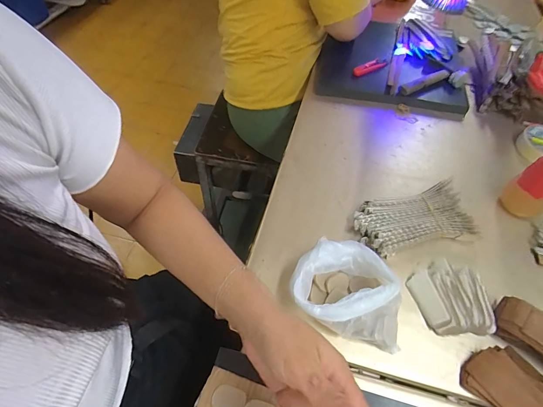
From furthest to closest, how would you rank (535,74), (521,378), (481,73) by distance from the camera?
(481,73), (535,74), (521,378)

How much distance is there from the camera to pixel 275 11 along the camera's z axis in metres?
0.646

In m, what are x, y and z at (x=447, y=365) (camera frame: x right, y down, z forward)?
(0.210, 0.193, 0.384)

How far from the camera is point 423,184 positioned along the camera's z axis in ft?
1.769

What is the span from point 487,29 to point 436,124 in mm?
428

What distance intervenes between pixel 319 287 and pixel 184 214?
19.5cm

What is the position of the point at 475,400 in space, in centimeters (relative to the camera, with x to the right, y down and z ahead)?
(23.0, 22.2, 36.4)

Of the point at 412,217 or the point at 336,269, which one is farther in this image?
the point at 412,217

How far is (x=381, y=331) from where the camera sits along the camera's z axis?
0.379m

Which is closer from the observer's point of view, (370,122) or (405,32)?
(370,122)

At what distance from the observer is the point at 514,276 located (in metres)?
0.446

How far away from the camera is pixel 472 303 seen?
39.8 centimetres

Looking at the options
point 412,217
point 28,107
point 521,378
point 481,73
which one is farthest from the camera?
point 481,73

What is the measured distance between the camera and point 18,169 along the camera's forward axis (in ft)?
0.603

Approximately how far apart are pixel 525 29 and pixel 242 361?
103.1 centimetres

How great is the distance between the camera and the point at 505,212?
20.04 inches

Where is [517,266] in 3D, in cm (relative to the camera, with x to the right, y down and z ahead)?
(34.8, 8.9, 45.6)

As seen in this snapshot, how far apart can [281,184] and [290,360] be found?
342 mm

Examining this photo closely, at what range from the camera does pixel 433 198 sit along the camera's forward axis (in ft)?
1.592

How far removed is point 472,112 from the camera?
64.7cm

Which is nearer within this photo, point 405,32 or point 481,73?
point 481,73

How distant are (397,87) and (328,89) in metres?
0.133

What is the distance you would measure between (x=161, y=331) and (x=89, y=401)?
0.397ft
